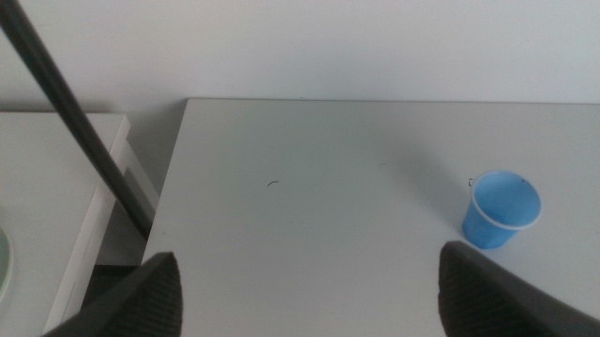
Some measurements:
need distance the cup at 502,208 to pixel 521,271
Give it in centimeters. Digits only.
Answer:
7.2
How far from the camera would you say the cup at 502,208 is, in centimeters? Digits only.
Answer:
48.2
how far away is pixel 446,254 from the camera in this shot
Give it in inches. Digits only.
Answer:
4.4
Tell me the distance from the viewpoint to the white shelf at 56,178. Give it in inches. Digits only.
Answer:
22.7
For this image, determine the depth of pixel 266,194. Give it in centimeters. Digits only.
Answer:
55.3
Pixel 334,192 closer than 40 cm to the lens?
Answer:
No
